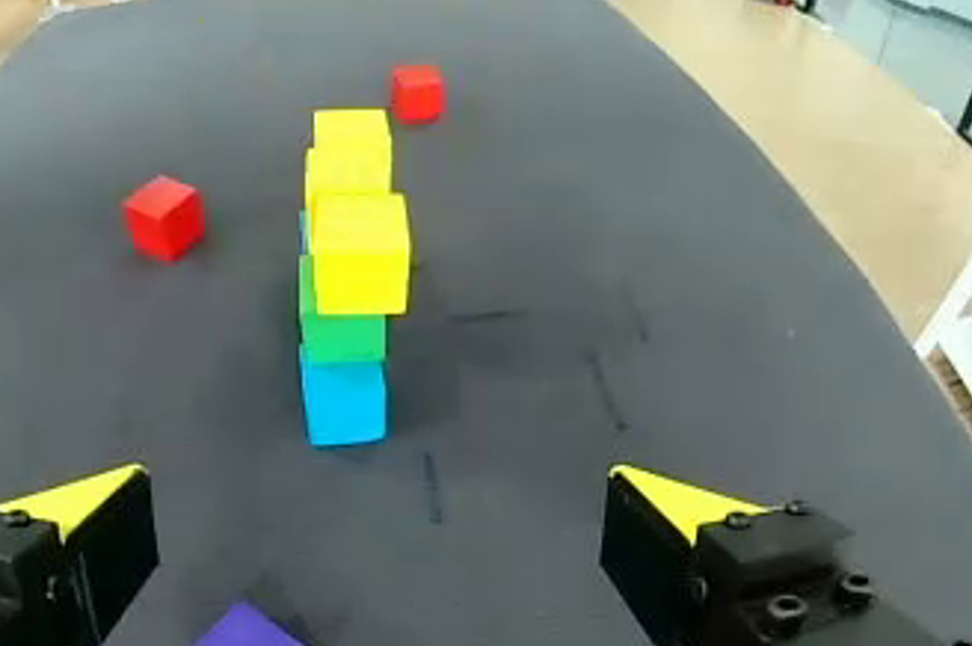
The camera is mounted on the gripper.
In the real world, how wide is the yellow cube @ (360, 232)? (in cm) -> Approximately 3.1 cm.
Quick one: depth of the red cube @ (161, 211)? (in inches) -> Maybe 12.0 in.
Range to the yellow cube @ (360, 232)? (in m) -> Roughly 0.201 m.
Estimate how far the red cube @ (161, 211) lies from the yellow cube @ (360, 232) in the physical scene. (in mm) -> Around 152 mm, point to point.
